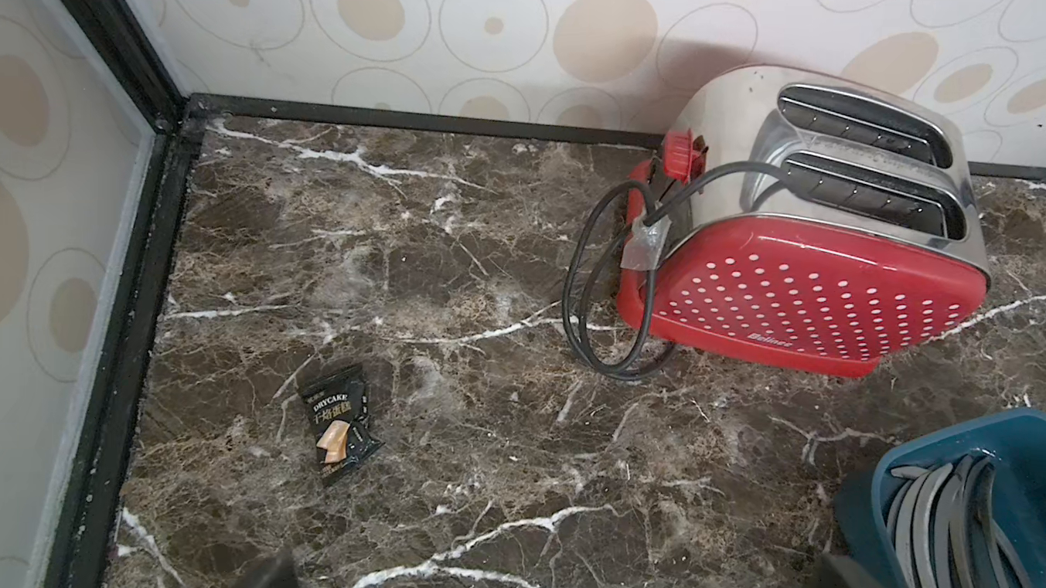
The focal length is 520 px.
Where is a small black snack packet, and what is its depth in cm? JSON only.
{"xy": [337, 403], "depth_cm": 41.7}
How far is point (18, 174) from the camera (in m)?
0.38
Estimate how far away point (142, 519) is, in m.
0.38
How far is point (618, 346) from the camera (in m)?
0.51
